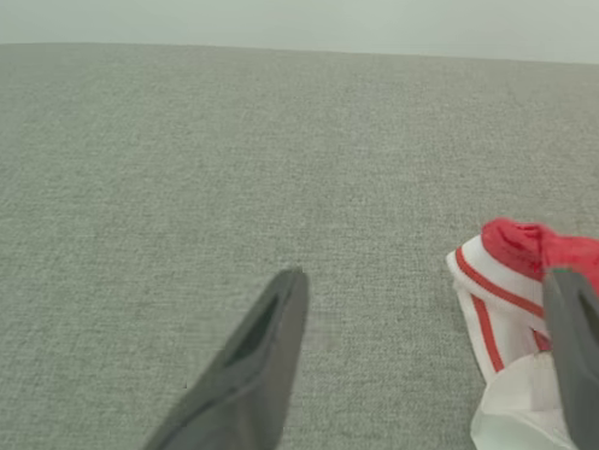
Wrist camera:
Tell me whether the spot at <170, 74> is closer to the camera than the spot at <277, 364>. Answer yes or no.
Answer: no
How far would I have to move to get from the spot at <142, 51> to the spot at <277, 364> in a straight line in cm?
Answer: 42.2 centimeters
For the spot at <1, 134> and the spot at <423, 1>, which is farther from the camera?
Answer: the spot at <423, 1>
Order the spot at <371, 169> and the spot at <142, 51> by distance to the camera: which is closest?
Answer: the spot at <371, 169>
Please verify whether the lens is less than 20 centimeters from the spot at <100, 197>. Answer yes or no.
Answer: no
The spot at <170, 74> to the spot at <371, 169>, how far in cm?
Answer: 18.6 centimeters
